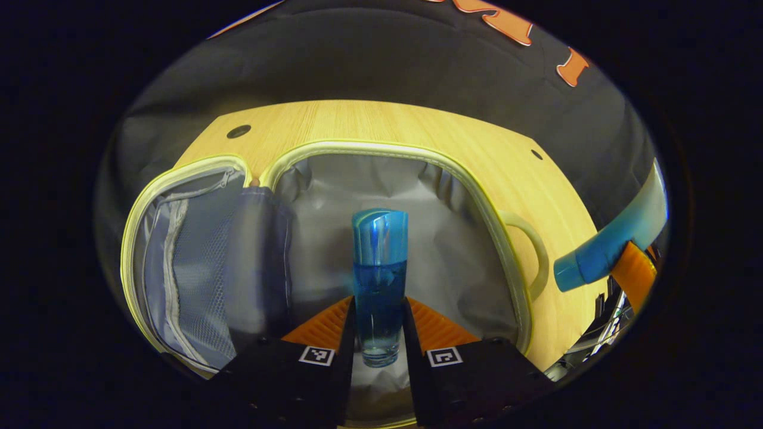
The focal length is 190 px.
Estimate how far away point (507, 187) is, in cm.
35.6
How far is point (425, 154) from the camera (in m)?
0.22
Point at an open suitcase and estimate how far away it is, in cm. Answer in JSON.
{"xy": [334, 148], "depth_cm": 21.5}
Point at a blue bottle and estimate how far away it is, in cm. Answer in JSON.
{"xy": [379, 280], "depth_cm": 11.8}
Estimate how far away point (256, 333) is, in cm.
8.9
